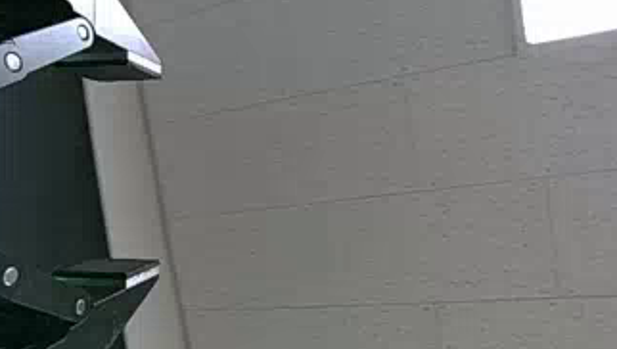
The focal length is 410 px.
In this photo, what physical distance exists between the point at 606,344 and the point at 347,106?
857 mm

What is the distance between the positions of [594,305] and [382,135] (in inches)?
25.78

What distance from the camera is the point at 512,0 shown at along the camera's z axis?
92.4 cm

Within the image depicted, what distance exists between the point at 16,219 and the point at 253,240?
0.572 metres

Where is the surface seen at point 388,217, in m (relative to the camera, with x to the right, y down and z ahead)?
(0.212, 0.114, 1.087)

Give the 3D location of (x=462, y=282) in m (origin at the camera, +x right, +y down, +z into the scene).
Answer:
(0.397, 0.278, 1.041)

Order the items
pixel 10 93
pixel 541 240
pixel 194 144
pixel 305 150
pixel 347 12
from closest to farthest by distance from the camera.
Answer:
pixel 10 93 → pixel 541 240 → pixel 347 12 → pixel 305 150 → pixel 194 144

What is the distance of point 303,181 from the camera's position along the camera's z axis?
115.7 cm

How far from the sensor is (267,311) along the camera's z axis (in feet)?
4.086

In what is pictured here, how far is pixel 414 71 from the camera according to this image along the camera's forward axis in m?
1.019

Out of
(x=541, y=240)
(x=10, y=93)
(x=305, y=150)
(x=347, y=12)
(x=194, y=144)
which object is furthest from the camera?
(x=194, y=144)

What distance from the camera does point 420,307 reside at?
1.086 m

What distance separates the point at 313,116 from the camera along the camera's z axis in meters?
1.124

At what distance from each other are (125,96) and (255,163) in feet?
1.428

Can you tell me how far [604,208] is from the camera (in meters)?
0.909

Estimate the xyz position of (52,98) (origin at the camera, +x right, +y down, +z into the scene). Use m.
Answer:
(-0.578, -0.172, 0.966)

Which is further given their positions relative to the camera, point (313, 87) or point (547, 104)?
point (313, 87)

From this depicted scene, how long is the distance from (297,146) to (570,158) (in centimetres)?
67.9

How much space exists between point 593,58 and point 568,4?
134 mm

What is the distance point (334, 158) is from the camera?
1.118 m

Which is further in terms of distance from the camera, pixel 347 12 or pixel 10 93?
pixel 347 12

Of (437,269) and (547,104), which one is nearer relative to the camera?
(547,104)

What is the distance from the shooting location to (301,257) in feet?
3.892
